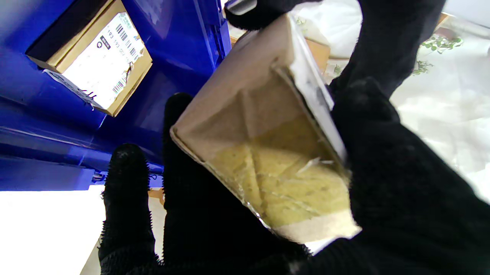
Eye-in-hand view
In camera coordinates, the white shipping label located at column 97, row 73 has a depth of 242 millimetres.
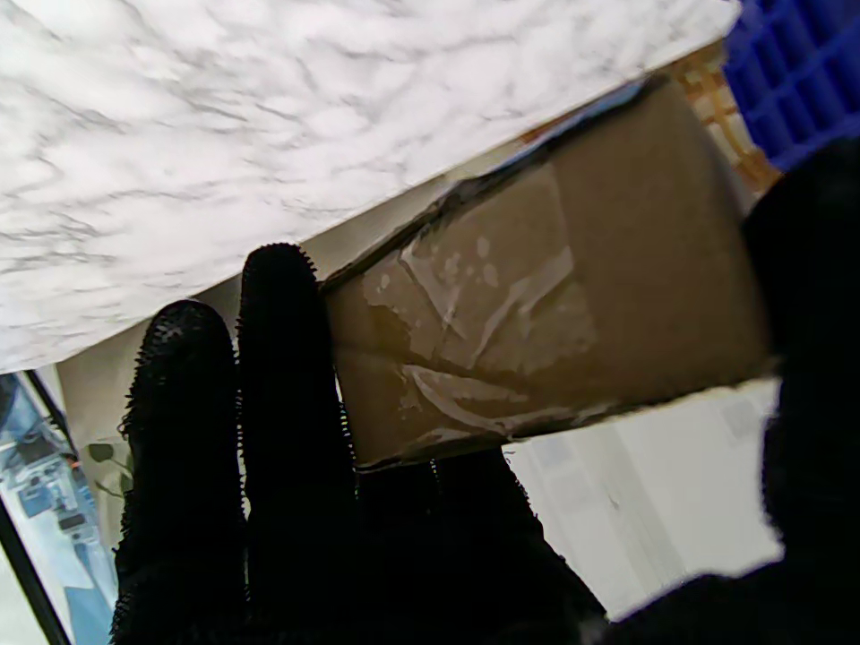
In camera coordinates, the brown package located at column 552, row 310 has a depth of 76 millimetres.
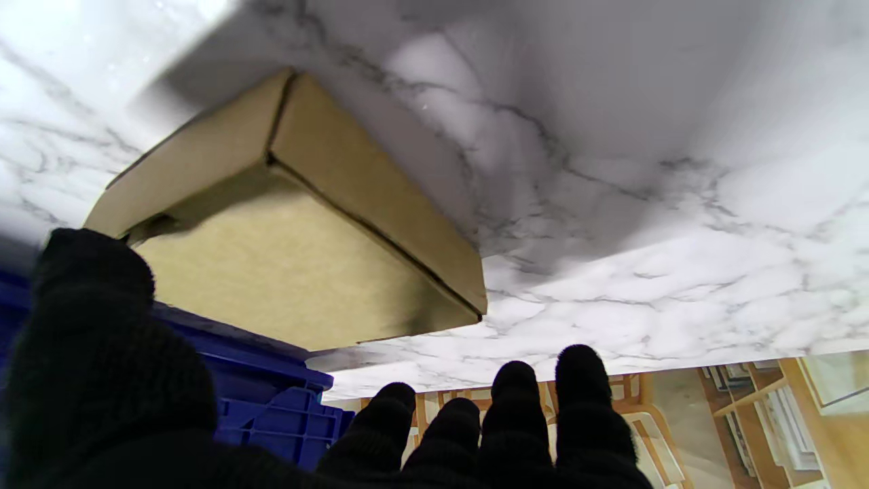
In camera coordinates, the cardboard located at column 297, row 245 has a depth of 104 millimetres.
